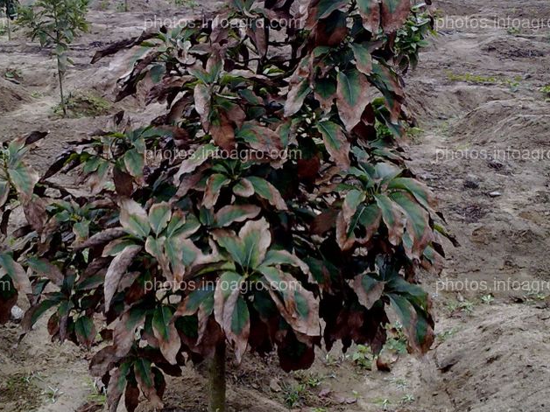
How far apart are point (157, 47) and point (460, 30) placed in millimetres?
11695

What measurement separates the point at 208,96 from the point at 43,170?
423 centimetres

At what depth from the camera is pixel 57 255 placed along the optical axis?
2144 millimetres

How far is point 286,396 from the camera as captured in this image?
3.11m

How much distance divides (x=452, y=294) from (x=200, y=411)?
6.39 ft

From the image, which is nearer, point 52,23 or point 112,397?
point 112,397

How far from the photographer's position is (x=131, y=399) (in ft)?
6.57

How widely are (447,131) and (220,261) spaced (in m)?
6.02

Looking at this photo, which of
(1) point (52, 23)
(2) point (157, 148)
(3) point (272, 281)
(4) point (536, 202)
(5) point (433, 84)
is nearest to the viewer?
(3) point (272, 281)

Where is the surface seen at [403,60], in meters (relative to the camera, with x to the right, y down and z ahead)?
(1.20, -1.37, 5.60)

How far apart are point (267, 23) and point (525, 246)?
3.24 meters

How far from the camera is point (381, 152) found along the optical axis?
202 cm

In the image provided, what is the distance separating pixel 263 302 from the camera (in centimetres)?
163

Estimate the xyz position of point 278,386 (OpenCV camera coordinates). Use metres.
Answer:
(0.01, 0.93, 3.17)

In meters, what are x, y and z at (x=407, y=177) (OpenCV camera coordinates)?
(0.43, -0.10, 1.97)

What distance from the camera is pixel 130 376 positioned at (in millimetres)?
2007

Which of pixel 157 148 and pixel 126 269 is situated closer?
pixel 126 269

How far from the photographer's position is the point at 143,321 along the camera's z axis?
68.7 inches

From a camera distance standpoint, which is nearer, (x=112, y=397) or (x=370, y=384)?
(x=112, y=397)

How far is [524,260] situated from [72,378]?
3.08 metres

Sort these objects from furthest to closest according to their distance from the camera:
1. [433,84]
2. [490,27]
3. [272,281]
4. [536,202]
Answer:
[490,27], [433,84], [536,202], [272,281]

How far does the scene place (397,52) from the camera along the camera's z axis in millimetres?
5835

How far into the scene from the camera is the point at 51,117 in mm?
7015
